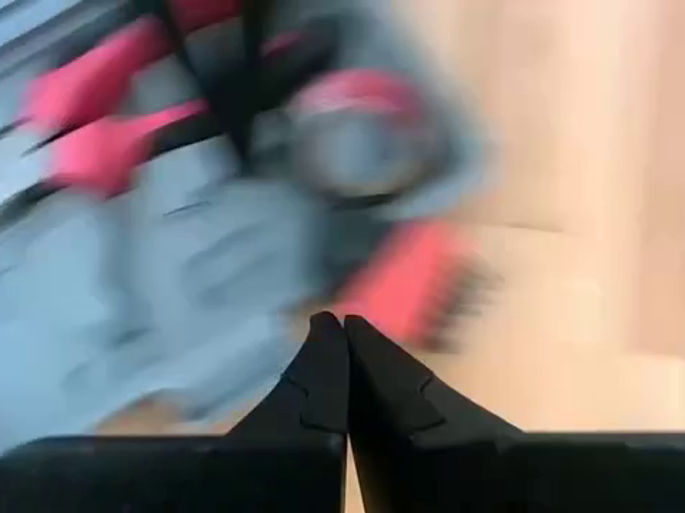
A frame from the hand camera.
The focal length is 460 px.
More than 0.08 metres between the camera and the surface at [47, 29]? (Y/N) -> Y
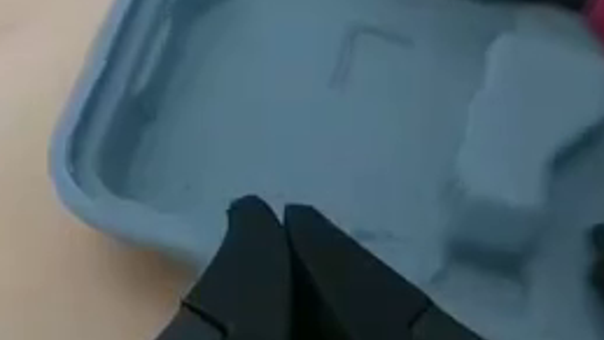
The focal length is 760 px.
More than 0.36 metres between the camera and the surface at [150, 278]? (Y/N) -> N
